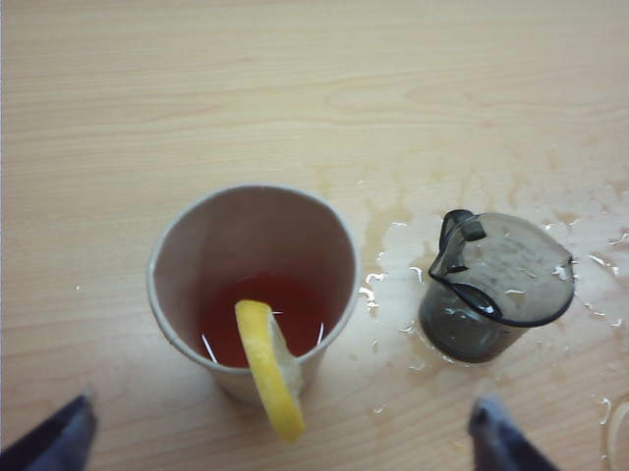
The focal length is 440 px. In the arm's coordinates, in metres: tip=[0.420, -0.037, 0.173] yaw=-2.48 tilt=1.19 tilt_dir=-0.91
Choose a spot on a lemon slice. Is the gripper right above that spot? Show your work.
Lemon slice: at (269, 369)
Spot straight below the gripper: (285, 450)
Gap right in the picture ≈ -0.004 m
Gap up in the picture ≈ 0.017 m
Picture right, in the arm's axes = (cos(yaw), sin(yaw)) = (cos(-2.48), sin(-2.48)) = (-0.789, -0.614)
Picture up, in the arm's axes = (-sin(yaw), cos(yaw)) = (0.614, -0.789)
Move = gap right × picture right + gap up × picture up = -0.004 × (-0.789, -0.614) + 0.017 × (0.614, -0.789) = (0.014, -0.011) m
Goal = tip + move = (0.420, -0.037) + (0.014, -0.011) = (0.434, -0.048) m
Length of the move = √(0.014² + (-0.011)²) = 0.018 m
Lined up (within 0.02 m)? 0.018 < 0.02, so yes
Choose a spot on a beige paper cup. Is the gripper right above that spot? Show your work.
Beige paper cup: at (187, 246)
Spot straight below the gripper: (285, 450)
Gap right in the picture ≈ -0.043 m
Gap up in the picture ≈ 0.073 m
Picture right, in the arm's axes = (cos(yaw), sin(yaw)) = (cos(-2.48), sin(-2.48)) = (-0.789, -0.614)
Picture up, in the arm's axes = (-sin(yaw), cos(yaw)) = (0.614, -0.789)
Move = gap right × picture right + gap up × picture up = -0.043 × (-0.789, -0.614) + 0.073 × (0.614, -0.789) = (0.079, -0.031) m
Goal = tip + move = (0.420, -0.037) + (0.079, -0.031) = (0.499, -0.068) m
Length of the move = √(0.079² + (-0.031)²) = 0.085 m
Lined up (within 0.02 m)? 0.085 ≥ 0.02, so no
